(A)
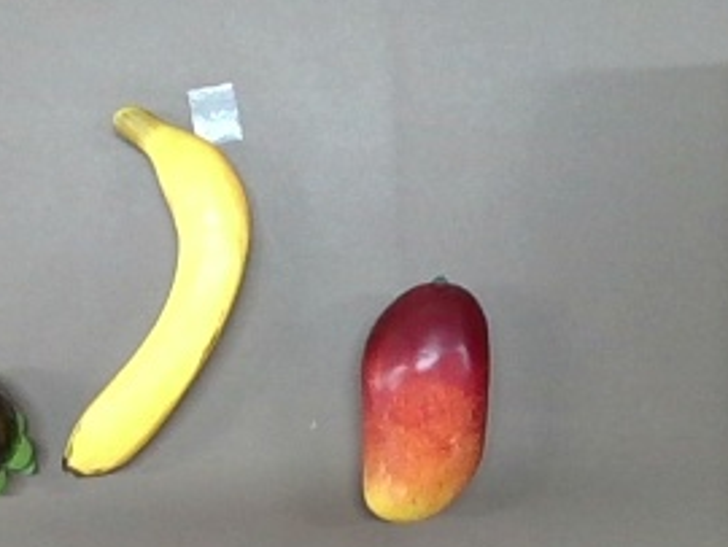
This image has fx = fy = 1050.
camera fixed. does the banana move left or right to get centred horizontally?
right

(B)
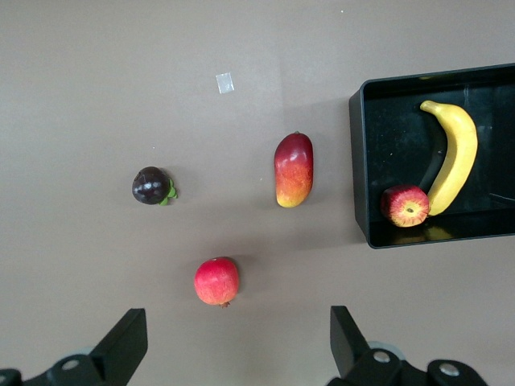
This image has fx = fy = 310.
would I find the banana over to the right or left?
right

